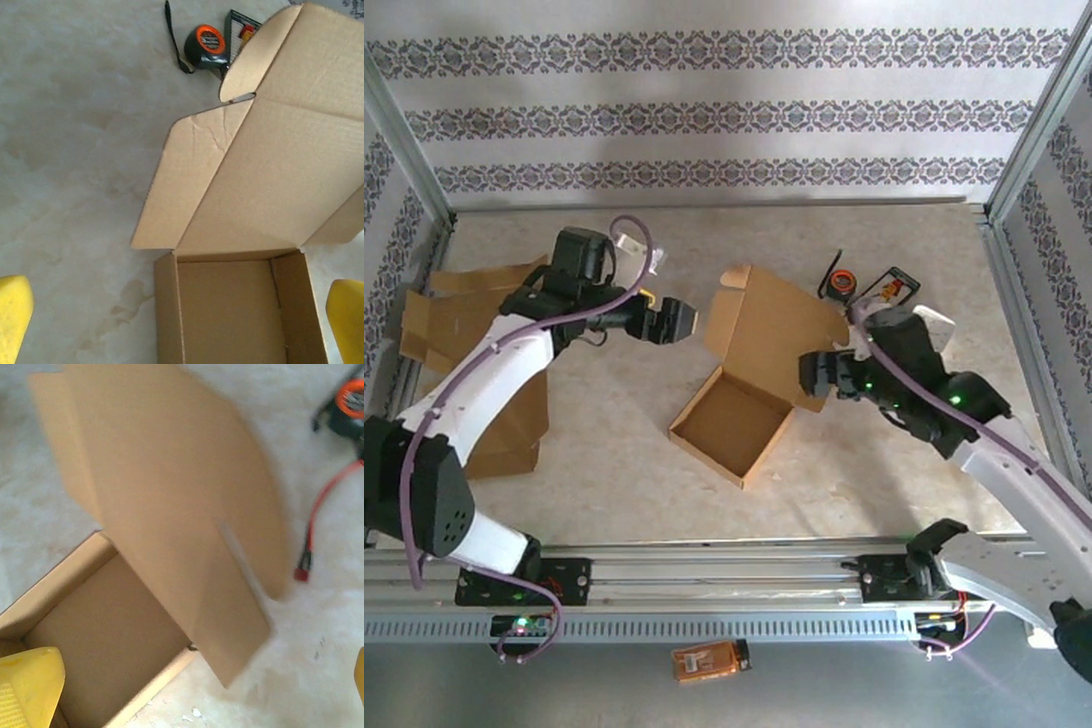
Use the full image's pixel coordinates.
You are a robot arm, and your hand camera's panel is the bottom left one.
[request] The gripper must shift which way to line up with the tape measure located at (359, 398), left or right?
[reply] Right, judging by the image.
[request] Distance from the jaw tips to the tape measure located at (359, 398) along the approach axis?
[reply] Roughly 10.7 in.
